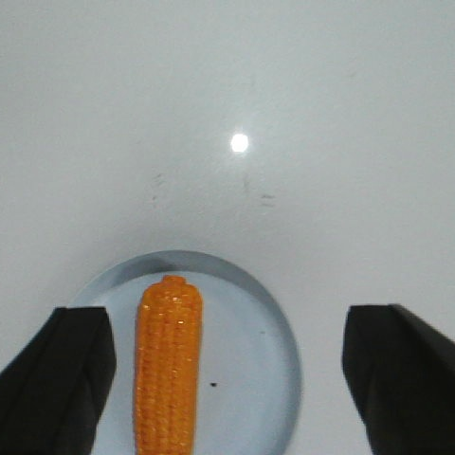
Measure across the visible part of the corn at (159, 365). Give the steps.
Actual size ~ 3.9 cm
Opposite edges: (136, 364), (197, 367)
Apparent size = sqrt((197 - 136)**2 + (367 - 364)**2) = 61 px
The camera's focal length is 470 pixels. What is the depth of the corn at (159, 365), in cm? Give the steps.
Depth = focal length * actual size / apparent size = 470 * 3.9 / 61 = 30.0 cm
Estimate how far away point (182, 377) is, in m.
0.295
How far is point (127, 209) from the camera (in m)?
0.371
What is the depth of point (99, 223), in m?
0.367
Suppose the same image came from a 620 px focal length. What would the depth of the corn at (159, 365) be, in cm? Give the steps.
Depth = focal length * actual size / apparent size = 620 * 3.9 / 61 = 39.6 cm
